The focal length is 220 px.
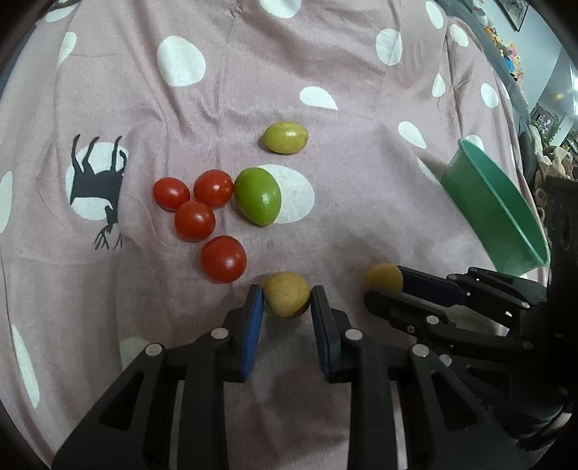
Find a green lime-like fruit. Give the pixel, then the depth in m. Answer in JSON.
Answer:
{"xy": [258, 196], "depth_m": 0.150}

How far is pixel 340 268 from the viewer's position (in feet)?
0.517

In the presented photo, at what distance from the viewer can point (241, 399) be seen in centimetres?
9.2

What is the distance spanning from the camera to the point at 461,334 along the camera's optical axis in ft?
0.243

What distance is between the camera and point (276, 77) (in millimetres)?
238

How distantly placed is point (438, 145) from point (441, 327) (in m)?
0.436

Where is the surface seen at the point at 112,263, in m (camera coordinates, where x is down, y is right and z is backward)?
(0.020, -0.128, -0.122)

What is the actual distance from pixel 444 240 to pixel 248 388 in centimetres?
20.3

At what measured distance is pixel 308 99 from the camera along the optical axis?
264 mm

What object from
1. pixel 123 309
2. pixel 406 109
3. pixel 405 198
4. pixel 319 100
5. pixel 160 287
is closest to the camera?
pixel 123 309

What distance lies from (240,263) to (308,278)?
48 millimetres

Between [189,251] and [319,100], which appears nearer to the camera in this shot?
[189,251]

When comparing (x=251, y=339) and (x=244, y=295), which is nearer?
(x=251, y=339)

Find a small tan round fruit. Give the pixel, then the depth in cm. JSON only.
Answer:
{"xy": [287, 294], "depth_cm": 11.2}

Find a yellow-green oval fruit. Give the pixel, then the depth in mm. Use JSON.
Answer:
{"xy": [285, 137], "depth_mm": 204}

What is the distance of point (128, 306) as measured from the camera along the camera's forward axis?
8.4cm

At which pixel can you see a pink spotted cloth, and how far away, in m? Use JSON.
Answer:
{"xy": [325, 54], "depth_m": 0.232}

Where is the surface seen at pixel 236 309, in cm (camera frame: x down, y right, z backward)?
(3.5, -2.5, -9.9)

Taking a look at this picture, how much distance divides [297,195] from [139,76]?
0.675 feet

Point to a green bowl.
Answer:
(495, 206)

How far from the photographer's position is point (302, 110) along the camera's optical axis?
0.230 metres

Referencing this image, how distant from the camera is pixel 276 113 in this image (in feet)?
0.722
